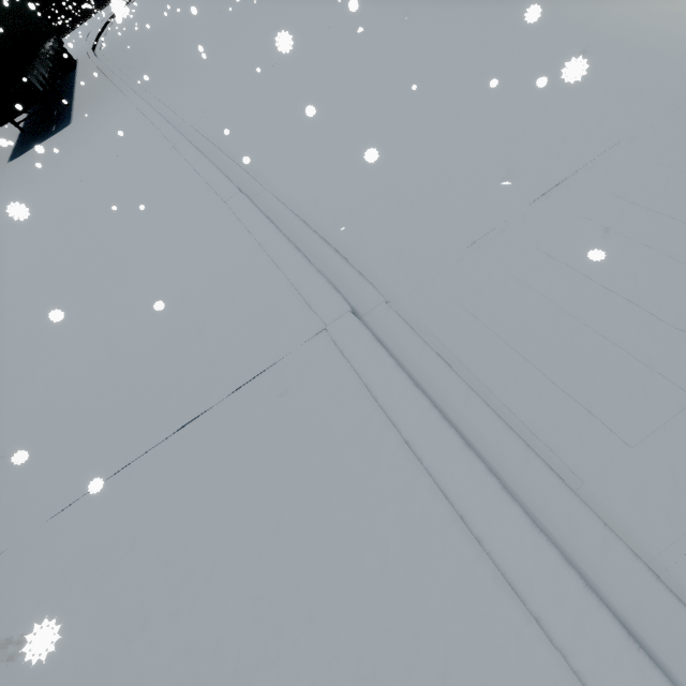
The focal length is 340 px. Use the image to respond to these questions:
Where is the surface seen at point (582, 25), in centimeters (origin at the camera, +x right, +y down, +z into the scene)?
(398, -527, 569)

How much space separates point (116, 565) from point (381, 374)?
289cm

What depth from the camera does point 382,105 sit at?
21.1 ft

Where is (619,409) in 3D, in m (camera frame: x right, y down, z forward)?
(2.15, 0.52, 2.67)

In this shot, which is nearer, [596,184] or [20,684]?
[20,684]

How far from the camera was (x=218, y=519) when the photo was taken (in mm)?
2959

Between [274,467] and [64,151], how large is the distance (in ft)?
44.8

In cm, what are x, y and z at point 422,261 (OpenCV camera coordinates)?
(96, -98, 411)

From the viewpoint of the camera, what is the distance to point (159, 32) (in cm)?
1894

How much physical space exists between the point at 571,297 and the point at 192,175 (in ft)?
22.9

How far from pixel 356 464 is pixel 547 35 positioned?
7.75 meters

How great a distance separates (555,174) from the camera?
414 centimetres

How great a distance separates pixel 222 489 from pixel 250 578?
0.77m

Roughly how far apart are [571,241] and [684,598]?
3031 mm

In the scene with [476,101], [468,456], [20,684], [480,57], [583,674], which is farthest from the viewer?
[480,57]

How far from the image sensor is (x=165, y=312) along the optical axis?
4.75 metres

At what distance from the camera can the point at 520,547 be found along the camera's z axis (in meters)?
2.18

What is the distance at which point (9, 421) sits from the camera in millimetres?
4590

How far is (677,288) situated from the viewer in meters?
3.01

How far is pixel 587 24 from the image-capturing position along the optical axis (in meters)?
5.66

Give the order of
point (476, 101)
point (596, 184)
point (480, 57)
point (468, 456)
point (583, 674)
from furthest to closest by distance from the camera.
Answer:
point (480, 57) > point (476, 101) > point (596, 184) > point (468, 456) > point (583, 674)

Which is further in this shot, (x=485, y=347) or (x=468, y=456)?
(x=485, y=347)

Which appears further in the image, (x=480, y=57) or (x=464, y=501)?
(x=480, y=57)
